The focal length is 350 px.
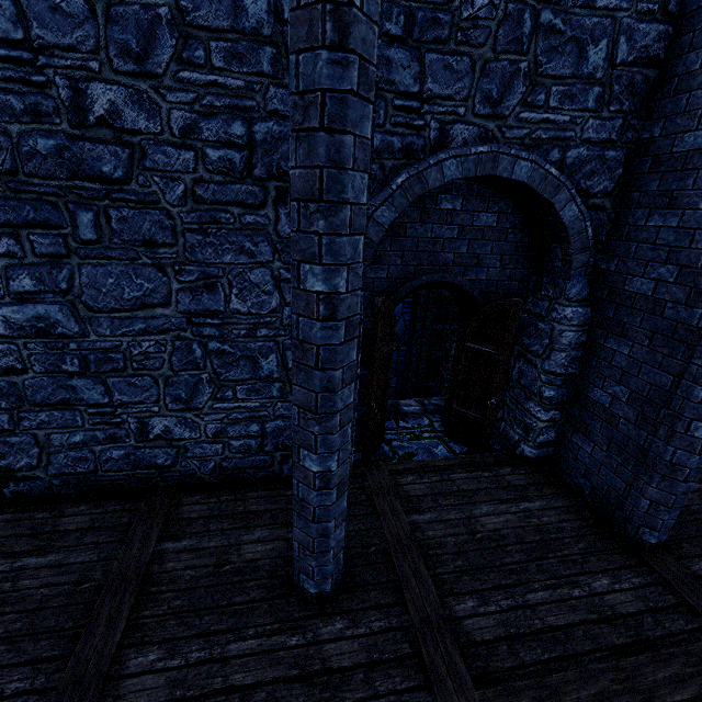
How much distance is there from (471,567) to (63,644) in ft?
13.1

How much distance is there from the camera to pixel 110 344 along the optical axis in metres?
3.99

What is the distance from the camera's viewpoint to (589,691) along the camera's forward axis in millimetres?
2953

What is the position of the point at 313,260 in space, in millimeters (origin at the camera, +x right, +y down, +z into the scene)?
(-246, -588, 2281)

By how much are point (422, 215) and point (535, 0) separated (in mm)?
2235

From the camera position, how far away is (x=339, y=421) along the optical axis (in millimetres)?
2791

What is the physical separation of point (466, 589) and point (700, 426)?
2.98 m

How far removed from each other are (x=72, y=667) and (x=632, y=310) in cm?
667

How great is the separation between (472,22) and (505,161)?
1.32 meters

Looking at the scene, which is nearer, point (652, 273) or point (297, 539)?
point (297, 539)

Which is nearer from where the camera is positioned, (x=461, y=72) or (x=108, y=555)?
(x=461, y=72)

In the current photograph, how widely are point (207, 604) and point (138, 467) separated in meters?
2.07

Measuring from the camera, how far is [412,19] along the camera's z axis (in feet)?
11.0

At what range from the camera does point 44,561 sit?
3766mm

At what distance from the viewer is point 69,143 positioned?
10.7 ft

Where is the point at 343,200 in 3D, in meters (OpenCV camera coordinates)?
(-0.04, -0.92, 2.14)

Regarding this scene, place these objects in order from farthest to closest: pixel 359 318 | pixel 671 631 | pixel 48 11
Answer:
pixel 671 631
pixel 48 11
pixel 359 318

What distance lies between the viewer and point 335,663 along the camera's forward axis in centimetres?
307

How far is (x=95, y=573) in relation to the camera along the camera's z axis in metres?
3.68

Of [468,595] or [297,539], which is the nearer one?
[297,539]

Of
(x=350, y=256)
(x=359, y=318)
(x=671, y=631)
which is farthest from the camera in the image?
(x=671, y=631)

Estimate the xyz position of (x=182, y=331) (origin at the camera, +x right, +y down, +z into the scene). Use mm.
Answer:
(-1954, -223, 4074)

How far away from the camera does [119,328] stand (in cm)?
394
